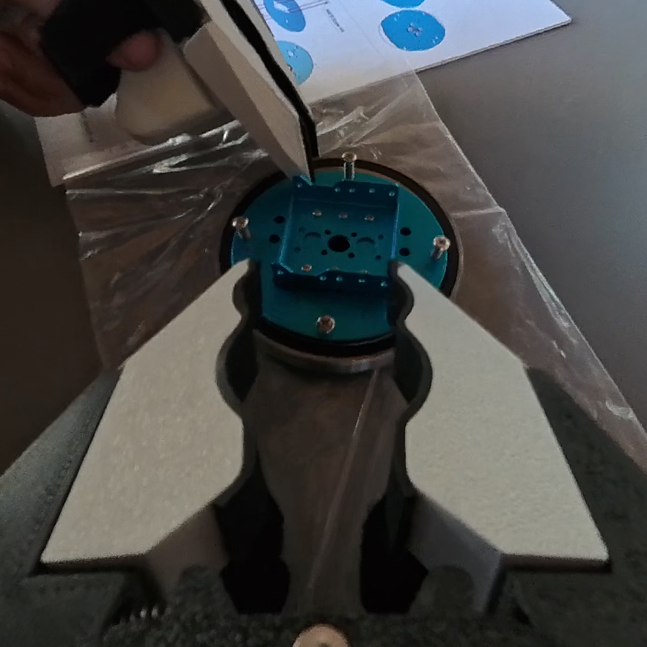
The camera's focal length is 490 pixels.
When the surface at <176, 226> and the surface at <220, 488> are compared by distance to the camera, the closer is the surface at <220, 488>.
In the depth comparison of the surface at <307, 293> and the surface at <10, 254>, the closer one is the surface at <307, 293>.
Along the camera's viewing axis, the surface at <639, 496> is 69 mm out.
